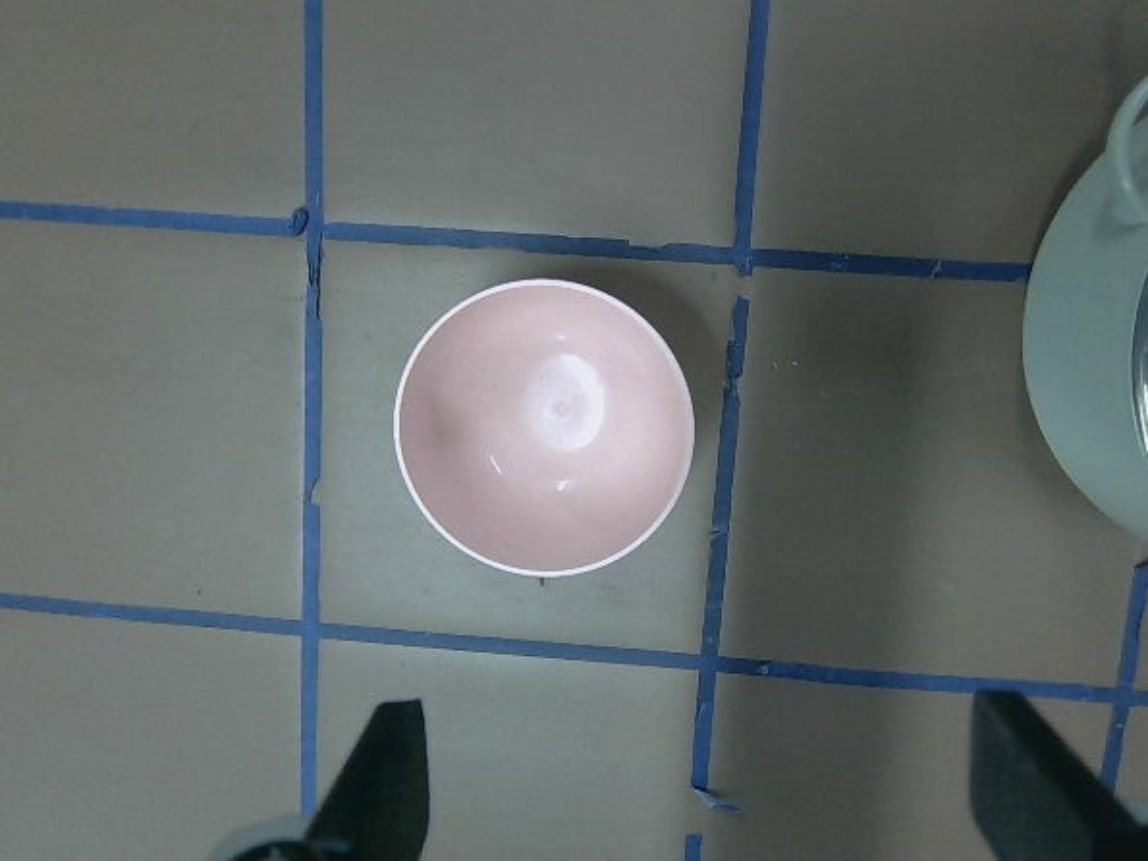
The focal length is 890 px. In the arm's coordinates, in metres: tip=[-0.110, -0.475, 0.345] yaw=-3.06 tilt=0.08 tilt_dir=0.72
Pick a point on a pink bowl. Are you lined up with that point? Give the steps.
Pink bowl: pixel (546, 417)
Where the gripper would land: (683, 427)
Gap right in the image ≈ -0.078 m
Gap up in the image ≈ -0.005 m
Image right, in the arm's axes = (cos(yaw), sin(yaw)) = (cos(-3.06), sin(-3.06)) = (-0.997, -0.082)
Image up, in the arm's axes = (-sin(yaw), cos(yaw)) = (0.082, -0.997)
Move = gap right · image right + gap up · image up = -0.078 · (-0.997, -0.082) + (-0.005) · (0.082, -0.997) = (0.077, 0.011) m
Goal = tip + move = (-0.110, -0.475) + (0.077, 0.011) = (-0.033, -0.464) m
Length of the move = √(0.077² + 0.011²) = 0.078 m
Lined up (within 0.02 m)? 0.078 ≥ 0.02, so no
